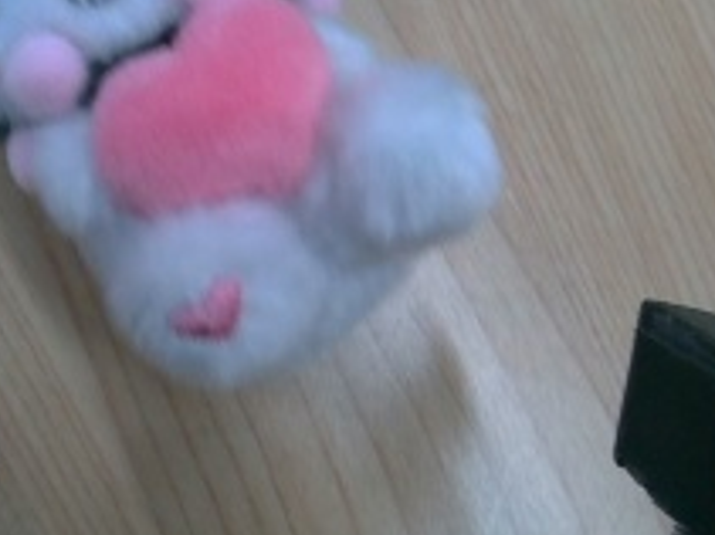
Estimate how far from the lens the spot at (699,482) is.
8.4 centimetres
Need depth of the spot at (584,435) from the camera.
14.0 centimetres
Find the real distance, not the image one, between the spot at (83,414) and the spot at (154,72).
6.4 centimetres
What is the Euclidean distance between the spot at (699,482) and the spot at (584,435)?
5.7 centimetres
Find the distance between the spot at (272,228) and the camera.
9.0 centimetres
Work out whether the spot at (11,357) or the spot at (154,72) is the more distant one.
The spot at (11,357)
